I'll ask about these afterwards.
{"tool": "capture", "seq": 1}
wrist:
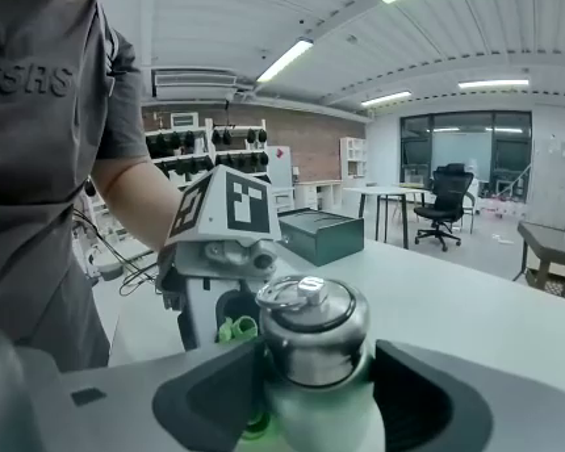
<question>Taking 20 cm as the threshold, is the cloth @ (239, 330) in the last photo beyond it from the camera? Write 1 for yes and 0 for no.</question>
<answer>0</answer>
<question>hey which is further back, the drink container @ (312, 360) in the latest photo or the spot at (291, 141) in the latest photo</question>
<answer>the spot at (291, 141) in the latest photo</answer>
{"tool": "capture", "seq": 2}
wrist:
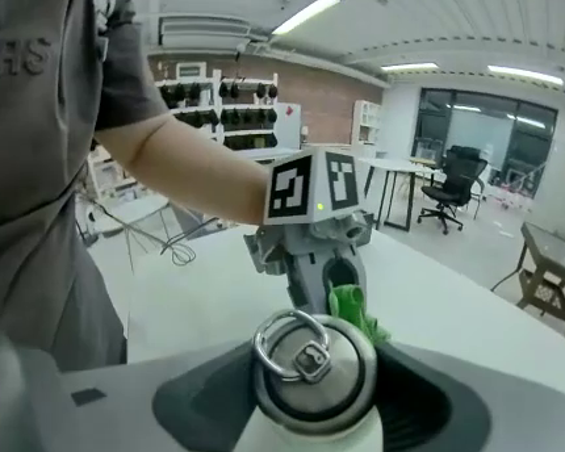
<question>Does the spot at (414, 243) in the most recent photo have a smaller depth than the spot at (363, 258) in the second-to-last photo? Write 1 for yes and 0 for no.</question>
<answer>0</answer>
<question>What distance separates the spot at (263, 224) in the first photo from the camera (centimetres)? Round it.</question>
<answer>around 19 cm</answer>
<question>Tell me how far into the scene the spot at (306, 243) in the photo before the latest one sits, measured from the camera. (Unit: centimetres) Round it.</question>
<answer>around 43 cm</answer>
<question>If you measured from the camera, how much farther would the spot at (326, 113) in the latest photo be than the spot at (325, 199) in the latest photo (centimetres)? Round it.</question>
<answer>around 406 cm</answer>
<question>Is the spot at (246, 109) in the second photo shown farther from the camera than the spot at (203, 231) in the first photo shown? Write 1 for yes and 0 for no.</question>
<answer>1</answer>
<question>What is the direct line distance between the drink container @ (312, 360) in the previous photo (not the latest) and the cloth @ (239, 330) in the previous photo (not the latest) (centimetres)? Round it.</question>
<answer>around 9 cm</answer>
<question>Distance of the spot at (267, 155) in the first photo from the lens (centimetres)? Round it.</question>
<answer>around 373 cm</answer>
